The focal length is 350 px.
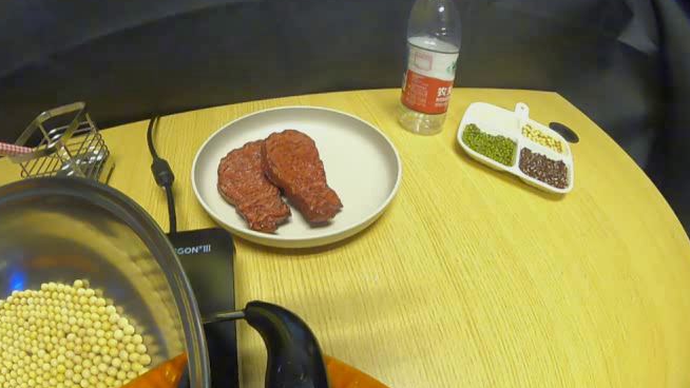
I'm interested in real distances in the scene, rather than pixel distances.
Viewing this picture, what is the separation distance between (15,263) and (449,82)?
47.2cm

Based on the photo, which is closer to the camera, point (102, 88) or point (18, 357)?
point (18, 357)

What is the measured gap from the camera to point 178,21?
1.165 ft

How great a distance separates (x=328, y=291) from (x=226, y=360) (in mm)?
121

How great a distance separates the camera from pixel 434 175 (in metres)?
0.376

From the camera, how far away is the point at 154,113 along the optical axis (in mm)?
438

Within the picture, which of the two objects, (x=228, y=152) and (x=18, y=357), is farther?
(x=228, y=152)

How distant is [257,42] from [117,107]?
0.770 feet

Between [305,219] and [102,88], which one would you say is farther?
[102,88]

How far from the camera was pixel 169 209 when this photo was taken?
28.9cm

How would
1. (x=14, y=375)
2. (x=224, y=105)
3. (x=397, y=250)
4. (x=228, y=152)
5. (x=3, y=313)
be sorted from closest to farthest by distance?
(x=14, y=375) < (x=3, y=313) < (x=397, y=250) < (x=228, y=152) < (x=224, y=105)

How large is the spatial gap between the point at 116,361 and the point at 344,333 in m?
0.164

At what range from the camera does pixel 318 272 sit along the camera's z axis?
27.9 centimetres

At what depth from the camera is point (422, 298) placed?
0.263 m

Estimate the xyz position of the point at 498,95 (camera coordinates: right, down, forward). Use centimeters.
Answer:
(29.1, -20.0, 54.9)

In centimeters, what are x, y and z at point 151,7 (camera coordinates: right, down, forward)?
(-22.3, -28.7, 32.5)

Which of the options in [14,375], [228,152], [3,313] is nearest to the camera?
[14,375]

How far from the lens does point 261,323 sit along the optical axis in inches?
4.60

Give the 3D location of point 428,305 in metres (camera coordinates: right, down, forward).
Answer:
(0.074, 0.099, 0.259)

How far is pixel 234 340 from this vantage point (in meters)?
0.166

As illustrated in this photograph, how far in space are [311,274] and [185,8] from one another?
39.8cm

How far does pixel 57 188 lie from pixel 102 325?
0.098 metres

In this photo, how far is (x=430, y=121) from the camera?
419 millimetres
